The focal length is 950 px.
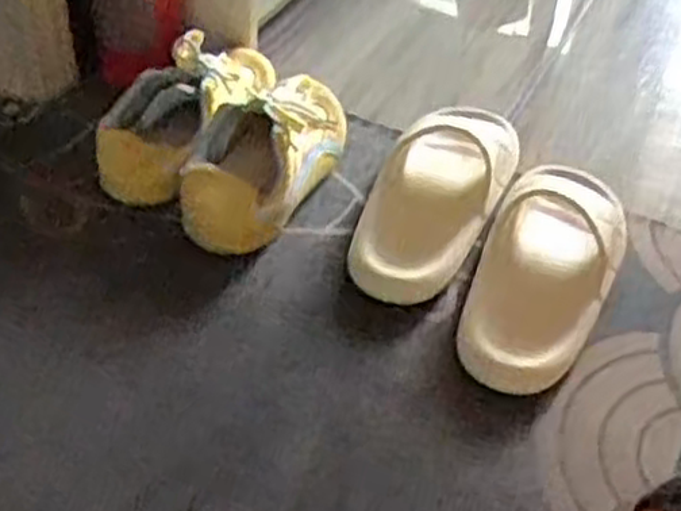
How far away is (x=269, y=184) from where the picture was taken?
906 millimetres

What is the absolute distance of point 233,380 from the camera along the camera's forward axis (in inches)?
28.90

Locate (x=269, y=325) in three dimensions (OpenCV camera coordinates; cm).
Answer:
(-5.8, 5.7, 77.8)

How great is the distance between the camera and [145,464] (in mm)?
688

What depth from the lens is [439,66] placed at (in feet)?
3.906

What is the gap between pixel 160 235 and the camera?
32.95 inches

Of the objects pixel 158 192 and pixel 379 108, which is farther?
pixel 379 108

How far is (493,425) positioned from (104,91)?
555 millimetres

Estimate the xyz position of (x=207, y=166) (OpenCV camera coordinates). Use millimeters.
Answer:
(-116, -77, 824)

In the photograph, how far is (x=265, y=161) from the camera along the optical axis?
891mm

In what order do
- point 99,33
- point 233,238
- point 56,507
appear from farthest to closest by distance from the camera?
1. point 99,33
2. point 233,238
3. point 56,507

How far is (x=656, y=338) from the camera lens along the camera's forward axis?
2.643 ft

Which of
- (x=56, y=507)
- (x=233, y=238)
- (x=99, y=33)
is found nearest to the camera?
(x=56, y=507)

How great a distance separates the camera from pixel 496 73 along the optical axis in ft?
3.995

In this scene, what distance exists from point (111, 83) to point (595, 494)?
25.41 inches

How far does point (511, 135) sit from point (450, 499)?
0.376 metres

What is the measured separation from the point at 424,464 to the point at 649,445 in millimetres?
173

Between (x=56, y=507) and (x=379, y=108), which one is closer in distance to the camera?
(x=56, y=507)

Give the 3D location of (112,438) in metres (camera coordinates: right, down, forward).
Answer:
(-0.167, 0.134, 0.694)

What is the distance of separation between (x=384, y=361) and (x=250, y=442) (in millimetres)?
132

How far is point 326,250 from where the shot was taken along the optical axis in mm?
857

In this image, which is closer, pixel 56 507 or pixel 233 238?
pixel 56 507

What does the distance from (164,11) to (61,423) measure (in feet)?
1.532
